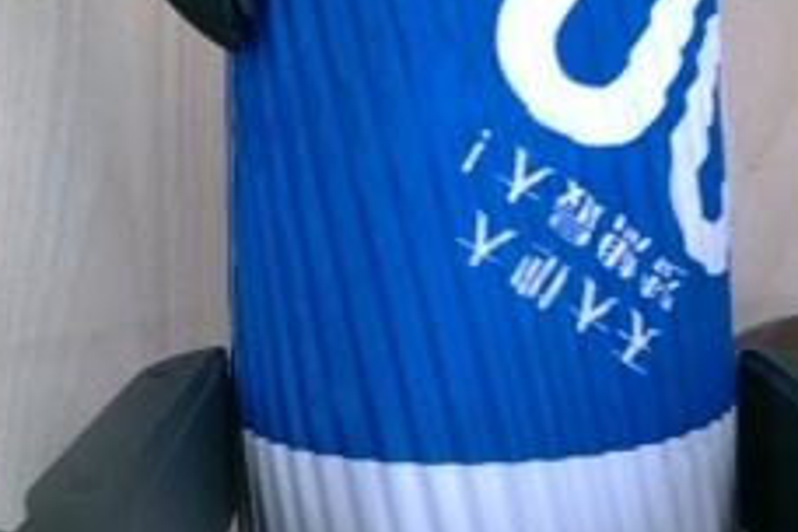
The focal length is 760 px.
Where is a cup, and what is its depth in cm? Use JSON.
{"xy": [477, 281], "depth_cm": 6.2}
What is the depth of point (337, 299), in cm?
6.5
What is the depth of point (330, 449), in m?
0.067
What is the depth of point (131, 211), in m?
0.188
